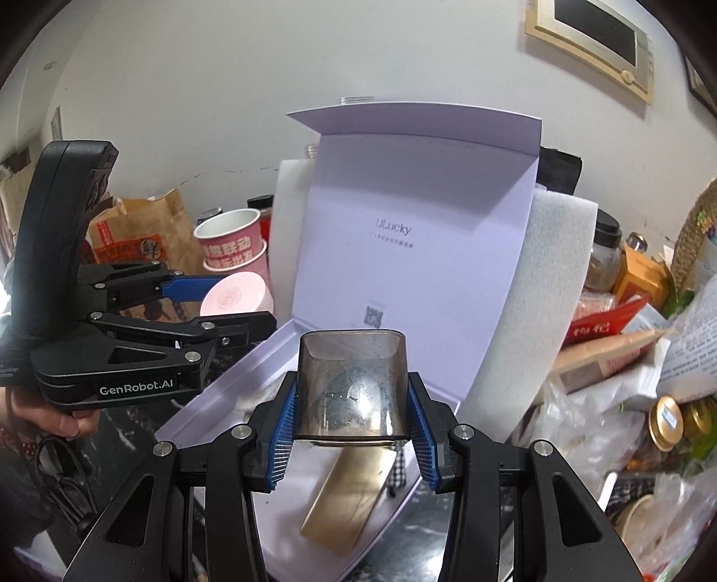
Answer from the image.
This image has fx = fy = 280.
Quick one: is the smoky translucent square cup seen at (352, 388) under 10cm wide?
Yes
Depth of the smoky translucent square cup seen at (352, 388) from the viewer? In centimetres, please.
The depth is 10.3cm.
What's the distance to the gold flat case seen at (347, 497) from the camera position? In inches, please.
The camera is 7.1in from the gold flat case seen at (347, 497).
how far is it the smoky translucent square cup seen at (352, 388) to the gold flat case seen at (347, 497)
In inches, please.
5.6in
